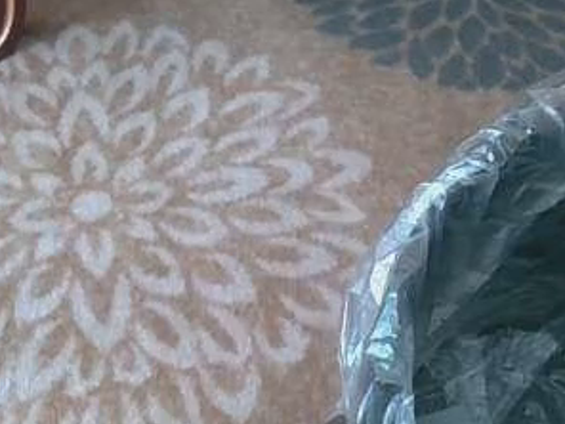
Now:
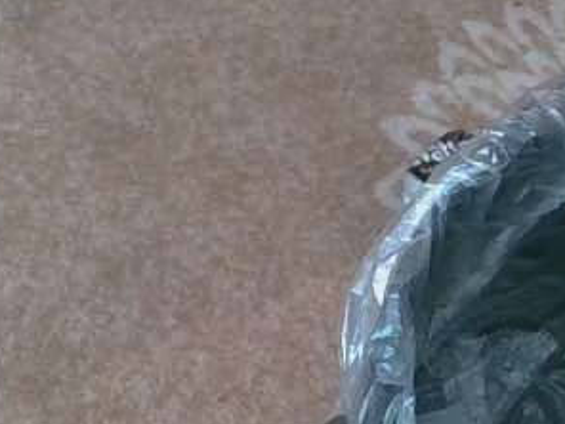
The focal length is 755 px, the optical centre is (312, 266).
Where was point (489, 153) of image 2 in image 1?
moved
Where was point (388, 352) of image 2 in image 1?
moved
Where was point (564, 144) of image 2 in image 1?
moved
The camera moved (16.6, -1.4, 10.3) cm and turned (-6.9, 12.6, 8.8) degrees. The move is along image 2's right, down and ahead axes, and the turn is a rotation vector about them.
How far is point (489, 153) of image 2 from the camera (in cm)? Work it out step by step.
Same point in image 1: it moved, so can't triangulate
Estimated depth ~ 18.5 cm
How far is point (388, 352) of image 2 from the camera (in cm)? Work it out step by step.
Same point in image 1: it moved, so can't triangulate
Estimated depth ~ 16.4 cm
